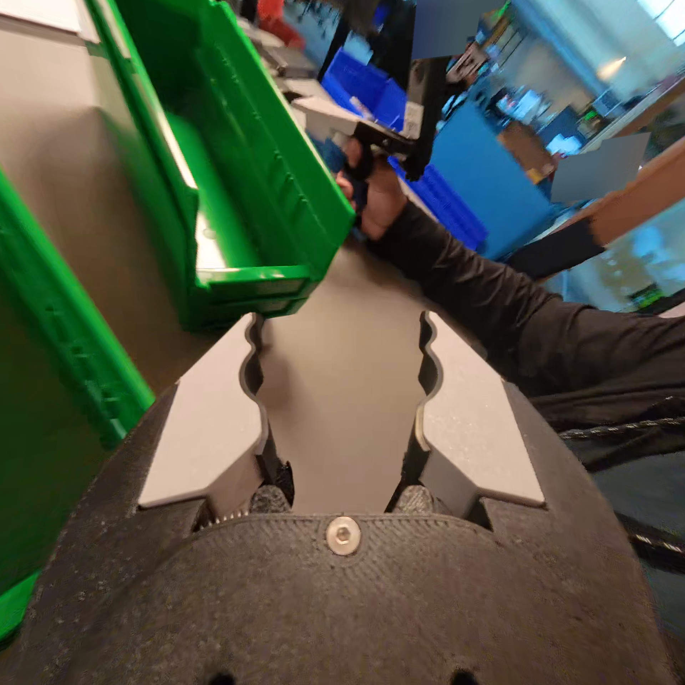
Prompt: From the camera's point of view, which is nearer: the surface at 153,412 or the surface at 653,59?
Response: The surface at 153,412.

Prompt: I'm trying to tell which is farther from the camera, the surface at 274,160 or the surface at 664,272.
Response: The surface at 664,272.

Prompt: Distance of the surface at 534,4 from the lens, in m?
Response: 4.17 m.

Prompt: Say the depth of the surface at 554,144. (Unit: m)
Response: 4.44 m.

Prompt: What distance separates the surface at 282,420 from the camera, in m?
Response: 0.23 m.

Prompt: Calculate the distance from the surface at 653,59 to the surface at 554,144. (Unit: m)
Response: 1.56 m.

